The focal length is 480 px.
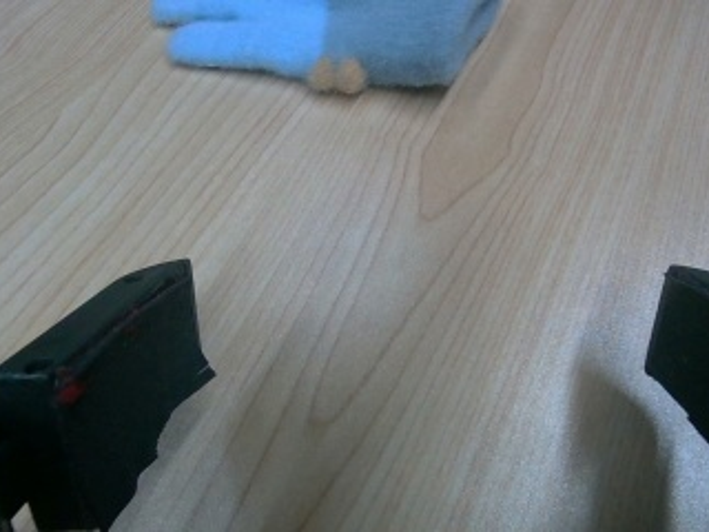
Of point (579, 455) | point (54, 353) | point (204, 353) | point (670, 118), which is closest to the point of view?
point (54, 353)

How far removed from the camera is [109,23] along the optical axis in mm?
193

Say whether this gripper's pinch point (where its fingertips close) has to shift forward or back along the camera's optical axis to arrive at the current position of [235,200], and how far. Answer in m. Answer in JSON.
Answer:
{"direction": "forward", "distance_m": 0.025}

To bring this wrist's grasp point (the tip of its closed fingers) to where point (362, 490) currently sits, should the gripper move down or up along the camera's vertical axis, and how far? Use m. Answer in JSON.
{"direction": "down", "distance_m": 0.037}

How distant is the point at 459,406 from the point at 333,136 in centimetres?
8.8

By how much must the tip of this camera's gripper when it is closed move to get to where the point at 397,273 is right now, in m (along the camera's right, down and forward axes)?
(-0.005, -0.006, 0.006)

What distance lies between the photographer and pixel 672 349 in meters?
0.079

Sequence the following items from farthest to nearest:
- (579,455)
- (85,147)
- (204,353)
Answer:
(85,147)
(204,353)
(579,455)

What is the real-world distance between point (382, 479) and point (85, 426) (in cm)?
5.6

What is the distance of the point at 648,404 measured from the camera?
9.6cm

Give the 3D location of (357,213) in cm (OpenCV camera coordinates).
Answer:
(0.1, -1.4, 13.0)

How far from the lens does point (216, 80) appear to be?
16.7 cm

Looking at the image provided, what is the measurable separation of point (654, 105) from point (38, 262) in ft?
0.597

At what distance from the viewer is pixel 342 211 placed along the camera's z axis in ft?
0.431

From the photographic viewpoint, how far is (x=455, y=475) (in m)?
0.094

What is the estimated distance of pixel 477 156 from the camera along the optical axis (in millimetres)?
136

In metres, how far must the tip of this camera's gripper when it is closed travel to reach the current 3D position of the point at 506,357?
0.024

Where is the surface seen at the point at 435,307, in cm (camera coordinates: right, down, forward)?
(1.9, 1.0, 11.4)

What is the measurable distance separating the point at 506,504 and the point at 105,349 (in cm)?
7.5

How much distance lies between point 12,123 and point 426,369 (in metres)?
0.161

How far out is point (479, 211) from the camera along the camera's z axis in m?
0.126

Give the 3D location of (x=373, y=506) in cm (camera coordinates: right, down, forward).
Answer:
(0.4, 4.7, 9.3)

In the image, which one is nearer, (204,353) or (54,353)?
(54,353)

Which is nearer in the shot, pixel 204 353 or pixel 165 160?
pixel 204 353

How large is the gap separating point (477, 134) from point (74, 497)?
0.126 m

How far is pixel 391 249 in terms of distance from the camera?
0.123 meters

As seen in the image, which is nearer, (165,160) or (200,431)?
(200,431)
